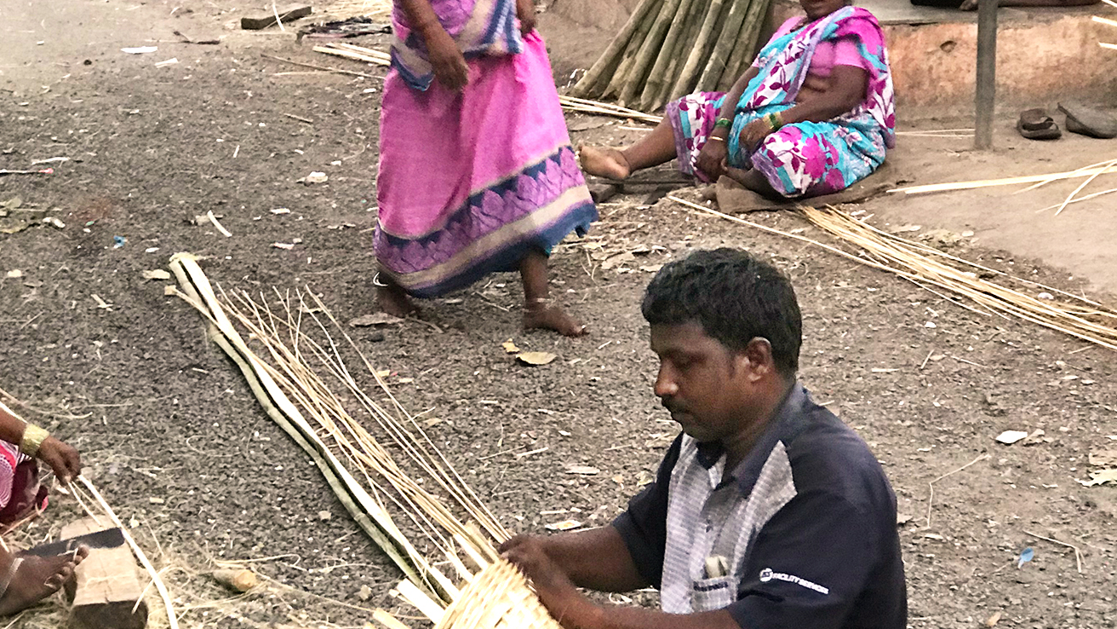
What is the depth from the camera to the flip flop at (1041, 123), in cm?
686.3
